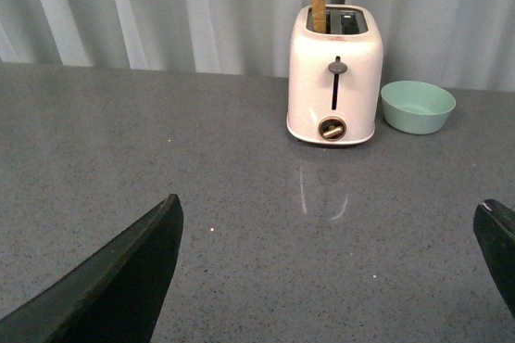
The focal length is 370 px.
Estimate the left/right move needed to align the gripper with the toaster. Right by 4.4 centimeters
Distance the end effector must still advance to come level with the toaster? 35.9 centimeters
